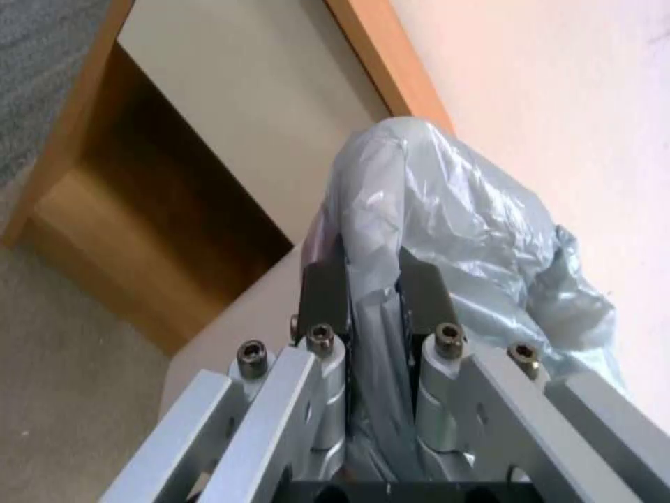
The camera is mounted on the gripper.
Input: I'd like the distance from the camera to the spot at pixel 314,44. Reply in plain English.
Output: From the lens, the spot at pixel 314,44 is about 26.1 centimeters away.
Input: how far is it the spot at pixel 248,135 to the spot at pixel 338,233
Reply in plain English.
Output: As the crow flies, the spot at pixel 248,135 to the spot at pixel 338,233 is 21.2 centimeters.
Input: From this vantage point, how far off is the spot at pixel 248,135? Reply in plain English.
Output: The spot at pixel 248,135 has a depth from the camera of 30.8 centimeters.
Input: The spot at pixel 31,410 further away than the spot at pixel 430,361? True or false?
Output: true
